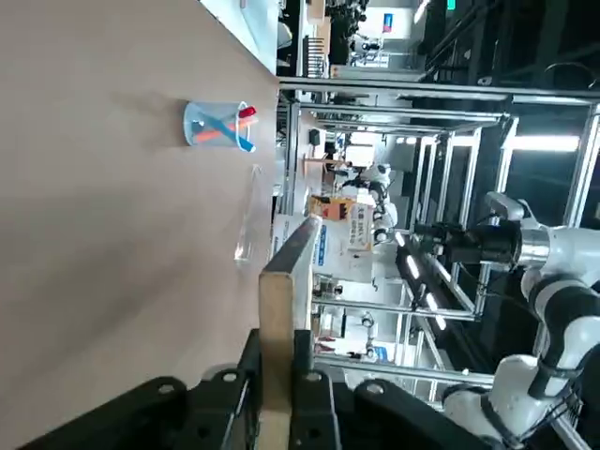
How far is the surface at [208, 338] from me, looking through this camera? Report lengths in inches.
Roughly 34.6 inches.
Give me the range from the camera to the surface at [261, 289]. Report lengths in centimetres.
11.7 centimetres.
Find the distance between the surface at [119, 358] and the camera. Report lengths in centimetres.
50.8 centimetres, roughly.
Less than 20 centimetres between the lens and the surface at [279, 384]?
yes
